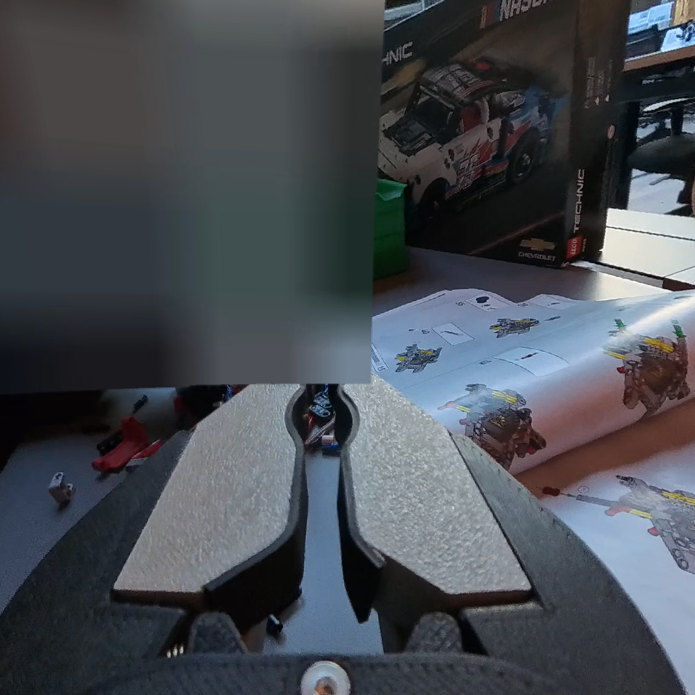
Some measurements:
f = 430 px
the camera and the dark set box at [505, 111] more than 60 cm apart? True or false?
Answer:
False
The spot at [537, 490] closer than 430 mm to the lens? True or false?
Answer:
True
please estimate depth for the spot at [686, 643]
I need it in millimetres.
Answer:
145
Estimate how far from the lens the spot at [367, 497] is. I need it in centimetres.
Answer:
7.7
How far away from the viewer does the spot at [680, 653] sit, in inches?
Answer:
5.6
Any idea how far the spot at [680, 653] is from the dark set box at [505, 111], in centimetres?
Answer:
47.9
